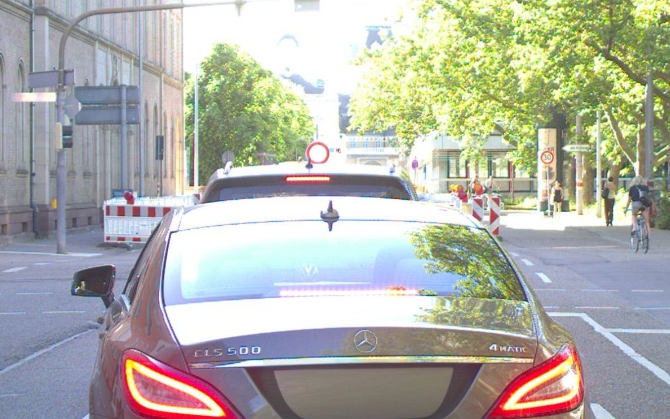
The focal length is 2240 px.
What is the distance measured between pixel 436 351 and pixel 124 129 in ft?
212

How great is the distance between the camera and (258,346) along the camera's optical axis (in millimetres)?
7591

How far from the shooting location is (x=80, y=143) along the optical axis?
202ft

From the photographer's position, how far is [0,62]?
51941 millimetres

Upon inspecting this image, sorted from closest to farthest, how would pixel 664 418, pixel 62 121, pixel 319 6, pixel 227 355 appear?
pixel 227 355, pixel 664 418, pixel 319 6, pixel 62 121

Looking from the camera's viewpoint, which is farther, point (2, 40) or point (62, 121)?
point (62, 121)

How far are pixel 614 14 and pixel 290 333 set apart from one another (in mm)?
60950

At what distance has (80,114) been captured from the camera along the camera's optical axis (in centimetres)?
6172

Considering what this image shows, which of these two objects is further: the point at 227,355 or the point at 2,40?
the point at 2,40

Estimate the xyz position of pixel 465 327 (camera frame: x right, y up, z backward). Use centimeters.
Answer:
(44, -40, -763)

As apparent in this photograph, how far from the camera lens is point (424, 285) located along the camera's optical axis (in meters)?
8.49

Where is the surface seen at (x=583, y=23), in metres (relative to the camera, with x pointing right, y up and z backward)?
(7.84, 5.83, -70.54)

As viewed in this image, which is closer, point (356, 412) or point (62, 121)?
point (356, 412)

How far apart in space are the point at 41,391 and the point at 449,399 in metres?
9.37

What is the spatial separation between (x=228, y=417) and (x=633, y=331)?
15.4 m

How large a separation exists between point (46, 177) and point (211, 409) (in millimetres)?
50954

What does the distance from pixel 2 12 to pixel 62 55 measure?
7072mm

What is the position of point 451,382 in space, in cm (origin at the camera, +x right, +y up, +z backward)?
(39, -58, -753)

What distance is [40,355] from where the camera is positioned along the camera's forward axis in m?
20.0

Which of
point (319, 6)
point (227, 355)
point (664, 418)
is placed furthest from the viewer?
point (319, 6)

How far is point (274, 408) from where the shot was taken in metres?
7.54

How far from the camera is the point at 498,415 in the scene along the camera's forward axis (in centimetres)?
757

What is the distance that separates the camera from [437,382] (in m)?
7.63
